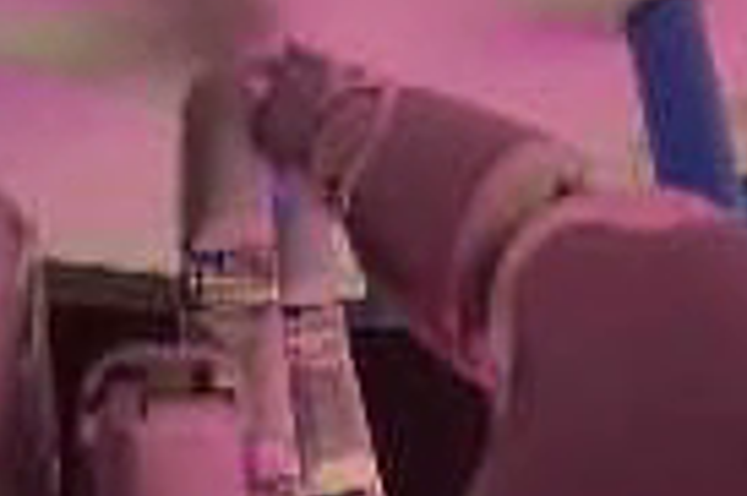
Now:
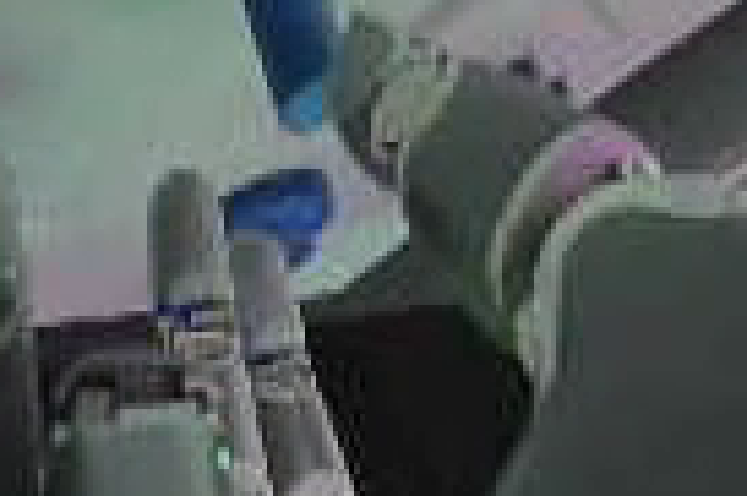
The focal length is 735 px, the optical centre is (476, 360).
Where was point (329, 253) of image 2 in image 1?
hidden
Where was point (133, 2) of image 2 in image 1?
[487, 36]
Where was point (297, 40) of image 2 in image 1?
[700, 165]
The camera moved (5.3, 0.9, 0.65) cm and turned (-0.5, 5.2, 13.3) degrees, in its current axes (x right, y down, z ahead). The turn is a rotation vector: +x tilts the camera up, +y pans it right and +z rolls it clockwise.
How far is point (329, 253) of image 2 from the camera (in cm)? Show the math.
Match in image 1: hidden, so can't triangulate
Depth by eye ≈ 38.8 cm
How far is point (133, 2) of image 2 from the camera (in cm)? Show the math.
Match in image 1: (487, 36)
Lens distortion: too large to triangulate
Depth by eye ≈ 15.0 cm
